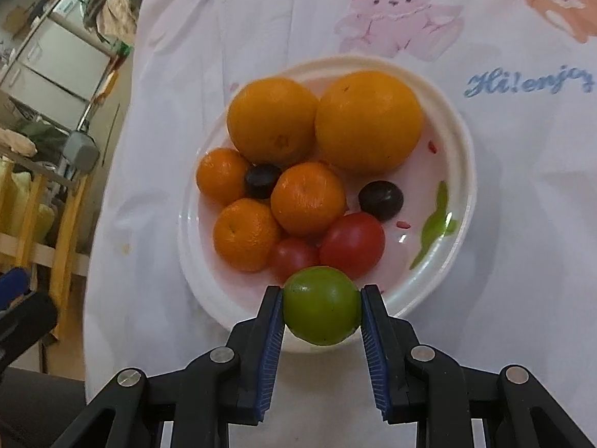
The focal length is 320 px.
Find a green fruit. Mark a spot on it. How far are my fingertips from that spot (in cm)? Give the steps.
Where the fingertips would meet: pixel (325, 302), depth ≈ 12.9 cm
Green fruit: pixel (322, 300), depth ≈ 11.2 cm
Ahead = object depth - fingertip depth = 11.2 - 12.9 = -1.7 cm
Right of the fingertips ≈ -0.1 cm
Down from the fingertips ≈ -0.6 cm
Total distance = √(ahead² + right² + down²) = √((-1.7)² + (-0.1)² + (-0.6)²) = 1.8 cm
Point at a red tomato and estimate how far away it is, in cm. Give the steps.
Position in the image: (353, 245)
Edge pixels: (327, 231), (381, 256)
Apparent size = √((381 - 327)² + (256 - 231)²) = 60 px
Physical size ≈ 3.1 cm
Distance = focal length × physical size / apparent size = 320 × 3.1 / 60 = 16.5 cm
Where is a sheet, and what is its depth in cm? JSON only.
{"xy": [566, 85], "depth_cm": 14.2}
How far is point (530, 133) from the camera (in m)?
0.148
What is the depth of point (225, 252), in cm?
18.5
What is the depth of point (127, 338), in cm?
20.6
